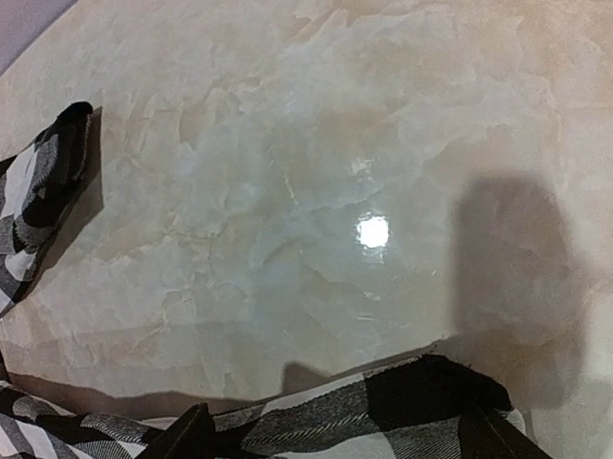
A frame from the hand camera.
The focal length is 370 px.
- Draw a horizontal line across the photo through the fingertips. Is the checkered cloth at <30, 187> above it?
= yes
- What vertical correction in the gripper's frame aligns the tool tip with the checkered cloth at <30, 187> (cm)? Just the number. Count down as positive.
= -5
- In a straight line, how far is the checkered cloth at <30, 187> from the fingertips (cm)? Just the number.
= 18
